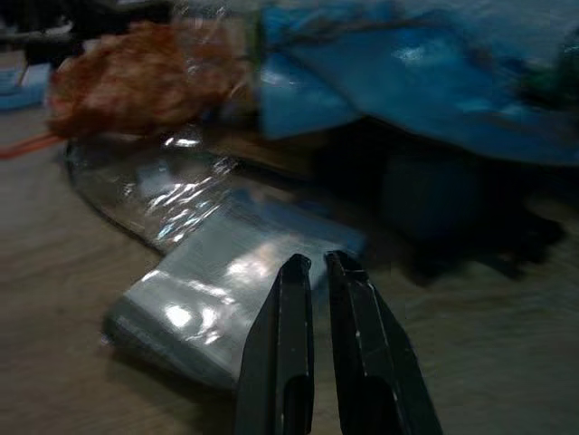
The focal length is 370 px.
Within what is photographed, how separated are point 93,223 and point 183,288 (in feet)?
0.364

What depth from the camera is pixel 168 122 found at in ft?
0.865

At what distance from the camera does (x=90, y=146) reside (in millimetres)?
277

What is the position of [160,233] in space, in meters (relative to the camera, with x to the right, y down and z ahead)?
(-0.074, 0.009, 0.205)

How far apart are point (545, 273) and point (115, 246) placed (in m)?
0.225

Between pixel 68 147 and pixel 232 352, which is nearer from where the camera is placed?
pixel 232 352

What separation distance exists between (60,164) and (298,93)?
219mm

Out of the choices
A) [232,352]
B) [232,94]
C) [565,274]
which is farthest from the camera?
[232,94]

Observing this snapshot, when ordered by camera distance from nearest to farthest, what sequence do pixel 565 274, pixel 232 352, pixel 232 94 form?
pixel 232 352, pixel 565 274, pixel 232 94

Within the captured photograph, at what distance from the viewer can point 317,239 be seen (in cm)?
16.6

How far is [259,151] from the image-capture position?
0.239m

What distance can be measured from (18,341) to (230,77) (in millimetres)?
195

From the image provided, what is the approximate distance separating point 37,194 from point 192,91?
128 millimetres

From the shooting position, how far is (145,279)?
0.498ft

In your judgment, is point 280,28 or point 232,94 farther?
point 232,94

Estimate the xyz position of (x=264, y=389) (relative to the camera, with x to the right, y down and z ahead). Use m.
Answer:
(-0.005, 0.030, 0.064)

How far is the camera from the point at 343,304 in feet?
0.276

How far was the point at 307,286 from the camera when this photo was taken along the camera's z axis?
8.5 centimetres

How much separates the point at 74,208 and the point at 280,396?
22.6 cm

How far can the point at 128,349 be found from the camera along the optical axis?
0.465 feet

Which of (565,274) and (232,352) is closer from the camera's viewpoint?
(232,352)

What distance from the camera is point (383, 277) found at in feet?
0.595

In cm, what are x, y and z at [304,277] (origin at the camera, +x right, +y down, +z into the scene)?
(0.3, 1.5, 8.9)
